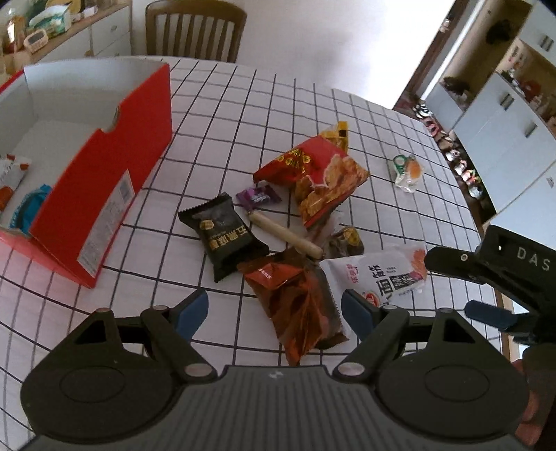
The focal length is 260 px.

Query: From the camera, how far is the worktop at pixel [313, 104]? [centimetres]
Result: Looks like 39.2 centimeters.
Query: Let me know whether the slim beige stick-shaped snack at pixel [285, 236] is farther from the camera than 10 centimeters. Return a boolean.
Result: True
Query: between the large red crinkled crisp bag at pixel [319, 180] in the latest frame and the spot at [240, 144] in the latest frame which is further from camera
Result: The spot at [240, 144] in the latest frame, I'd say.
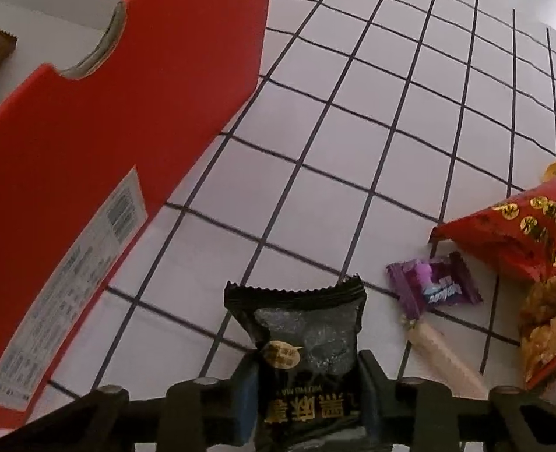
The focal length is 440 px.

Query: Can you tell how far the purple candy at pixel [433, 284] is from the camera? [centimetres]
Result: About 17.4 centimeters.
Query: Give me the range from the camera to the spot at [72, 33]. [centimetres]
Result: About 23.4 centimeters from the camera.
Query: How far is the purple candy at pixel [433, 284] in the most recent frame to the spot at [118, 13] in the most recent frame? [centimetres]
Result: It comes to 15.4 centimeters.
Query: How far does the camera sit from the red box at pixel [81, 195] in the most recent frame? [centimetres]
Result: It's 12.4 centimeters away.
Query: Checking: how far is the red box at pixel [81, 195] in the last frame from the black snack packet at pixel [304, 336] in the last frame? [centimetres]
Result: Best guess: 8.1 centimeters.
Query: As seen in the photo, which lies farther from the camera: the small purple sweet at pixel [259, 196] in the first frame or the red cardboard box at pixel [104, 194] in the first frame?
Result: The small purple sweet is farther.
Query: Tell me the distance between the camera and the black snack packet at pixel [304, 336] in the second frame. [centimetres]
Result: It's roughly 13.1 centimeters from the lens.
